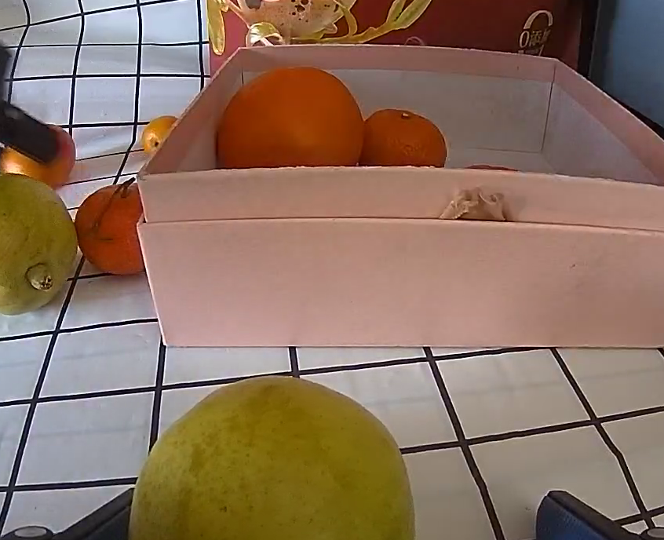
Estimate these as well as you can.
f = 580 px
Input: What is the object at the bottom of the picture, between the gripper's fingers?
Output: It is a large yellow-green fruit.
Input: Which has the larger distance to the camera, the pink box near (x=417, y=278) or the mandarin near (x=406, y=137)?
Output: the mandarin
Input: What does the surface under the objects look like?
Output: It is covered with a white cloth that has a grid of black lines.
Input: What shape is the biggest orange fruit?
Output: It is round, like a ball.
